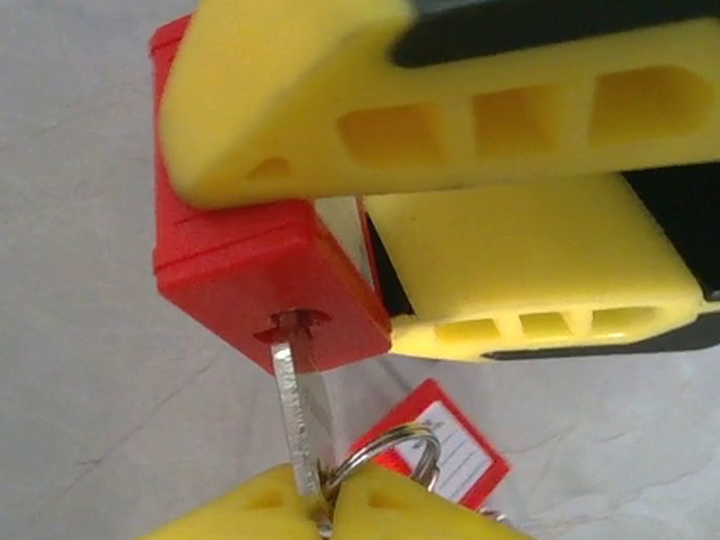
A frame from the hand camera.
How far from the camera would you say the spot at (x=253, y=278) is in centimeters? A rough figure will do. Digits only. 8
Estimate the distance between the camera and the spot at (x=202, y=17). I need it in centimeters. A rough figure will do. Digits only. 7
Please tell me the depth of the spot at (x=473, y=139) as seen from the camera. I need it in centimeters. A rough figure will do. Digits only. 7
So how far away from us is the spot at (x=444, y=327) in this picture in centimeters? A rough figure will do. Digits only. 11
